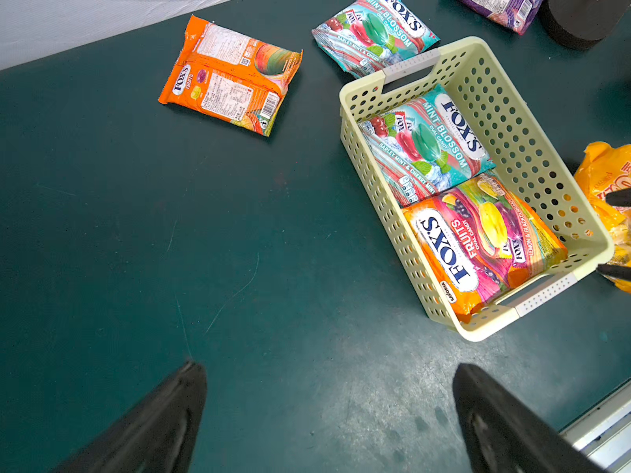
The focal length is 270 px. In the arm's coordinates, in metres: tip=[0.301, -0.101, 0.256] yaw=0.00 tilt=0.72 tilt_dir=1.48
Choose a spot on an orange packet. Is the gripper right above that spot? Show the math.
Orange packet: at (232, 73)
Where the gripper would land: (315, 323)
Error right in the picture ≈ -0.119 m
Error up in the picture ≈ 0.315 m
Picture right, in the arm's axes = (cos(yaw), sin(yaw)) = (cos(0.00), sin(0.00)) = (1.000, 0.000)
Picture up, in the arm's axes = (-sin(yaw), cos(yaw)) = (0.000, 1.000)
Move = error right * picture right + error up * picture up = -0.119 * (1.000, 0.000) + 0.315 * (0.000, 1.000) = (-0.119, 0.315) m
New position = tip + move = (0.301, -0.101) + (-0.119, 0.315) = (0.182, 0.214) m
Length of the move = sqrt((-0.119)^2 + 0.315^2) = 0.337 m
Lined up (within 0.02 m)? 0.337 >= 0.02, so no
